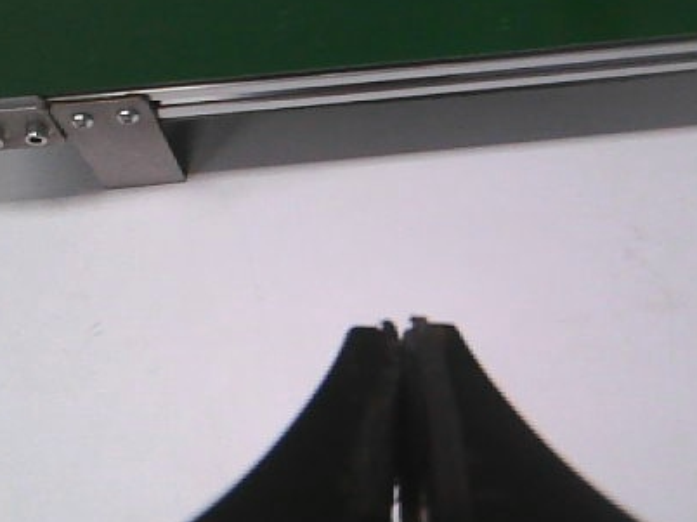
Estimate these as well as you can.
The depth of the surface at x=467, y=488 is 7.8cm.
Between the surface at x=201, y=176 and the surface at x=423, y=18, the object deeper in the scene is the surface at x=201, y=176.
The distance from the camera to the surface at x=687, y=476 is 31.3cm.
The camera's distance to the surface at x=377, y=243 comes out to 34.8cm.
The camera's distance to the surface at x=605, y=221 comes out to 34.7cm.
